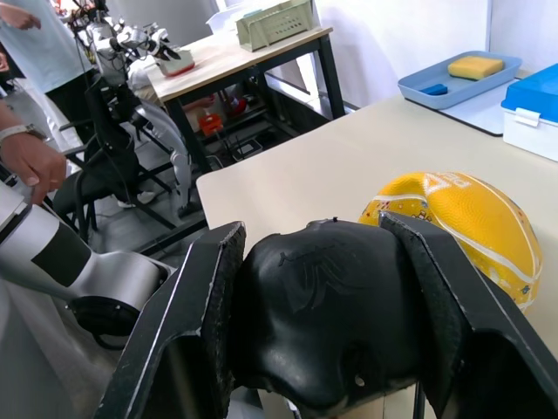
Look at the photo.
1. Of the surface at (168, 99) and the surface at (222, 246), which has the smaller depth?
The surface at (222, 246).
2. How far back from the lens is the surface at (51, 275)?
31.7 cm.
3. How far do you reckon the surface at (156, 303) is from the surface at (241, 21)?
159.4 cm.
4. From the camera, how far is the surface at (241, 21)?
143.6 cm.
